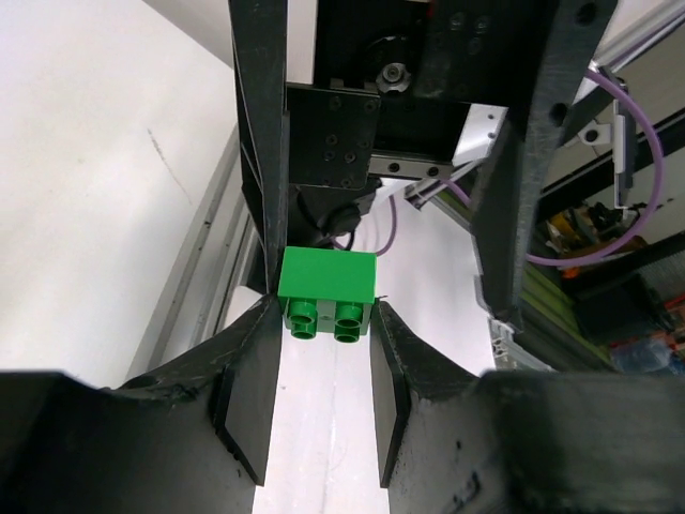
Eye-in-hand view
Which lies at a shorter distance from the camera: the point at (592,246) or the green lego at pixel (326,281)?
The green lego at pixel (326,281) is in front.
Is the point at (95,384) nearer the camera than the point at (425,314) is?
yes
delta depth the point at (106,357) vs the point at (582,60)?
My estimate is 191 mm.
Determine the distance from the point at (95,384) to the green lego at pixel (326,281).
roughly 108 mm
